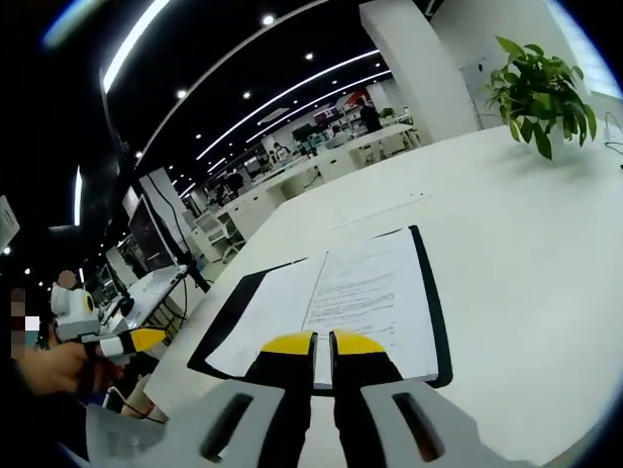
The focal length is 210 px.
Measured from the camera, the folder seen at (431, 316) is 0.21 metres away.
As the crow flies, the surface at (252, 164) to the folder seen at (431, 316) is 6.27 metres.
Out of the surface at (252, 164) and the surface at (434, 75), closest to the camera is the surface at (434, 75).
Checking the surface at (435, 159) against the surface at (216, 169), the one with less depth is the surface at (435, 159).
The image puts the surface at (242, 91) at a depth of 3.77 metres.
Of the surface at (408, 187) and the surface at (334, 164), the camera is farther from the surface at (334, 164).
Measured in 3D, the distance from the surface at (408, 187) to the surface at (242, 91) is 4.74 metres.
